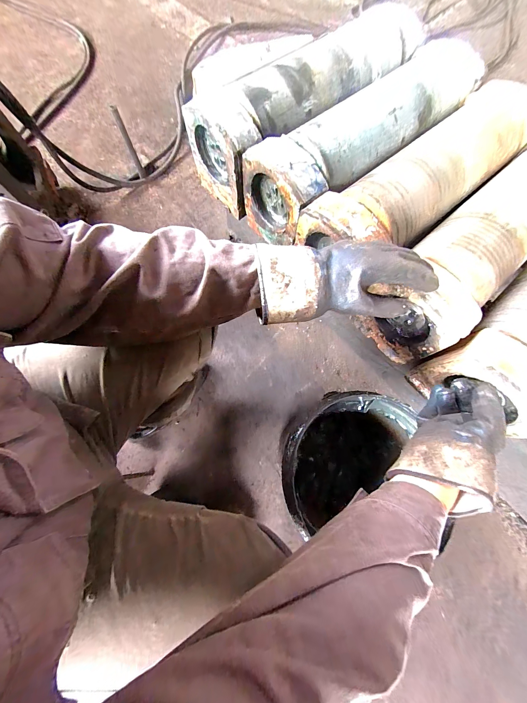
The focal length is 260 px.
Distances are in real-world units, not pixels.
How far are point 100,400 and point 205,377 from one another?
0.421m

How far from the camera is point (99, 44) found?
107.3 centimetres

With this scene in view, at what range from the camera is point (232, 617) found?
21.0cm

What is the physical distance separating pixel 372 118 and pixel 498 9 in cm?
197.2

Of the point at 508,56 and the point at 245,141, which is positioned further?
the point at 508,56

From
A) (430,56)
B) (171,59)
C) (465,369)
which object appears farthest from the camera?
(171,59)

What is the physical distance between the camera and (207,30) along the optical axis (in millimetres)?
1032

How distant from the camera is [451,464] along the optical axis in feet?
1.001

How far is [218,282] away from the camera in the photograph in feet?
1.008

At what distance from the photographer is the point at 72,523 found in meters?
0.262

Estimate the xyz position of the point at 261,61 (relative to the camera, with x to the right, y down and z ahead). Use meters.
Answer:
(-0.009, -1.179, 1.048)

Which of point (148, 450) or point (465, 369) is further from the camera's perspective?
point (148, 450)

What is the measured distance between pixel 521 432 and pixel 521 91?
0.681m

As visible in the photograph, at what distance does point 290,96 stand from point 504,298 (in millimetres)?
530

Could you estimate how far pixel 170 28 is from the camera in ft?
3.460

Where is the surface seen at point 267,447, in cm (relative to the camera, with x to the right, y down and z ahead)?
(1.2, 28.5, 76.6)

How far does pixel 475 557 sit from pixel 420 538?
740mm

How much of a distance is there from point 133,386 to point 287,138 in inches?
19.05

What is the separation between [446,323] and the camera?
0.383 metres

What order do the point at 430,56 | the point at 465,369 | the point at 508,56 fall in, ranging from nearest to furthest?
the point at 465,369 < the point at 430,56 < the point at 508,56

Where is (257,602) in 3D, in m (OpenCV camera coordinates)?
(-0.005, 0.212, 0.217)

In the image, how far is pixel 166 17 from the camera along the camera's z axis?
1.036m

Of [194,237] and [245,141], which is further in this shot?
[245,141]
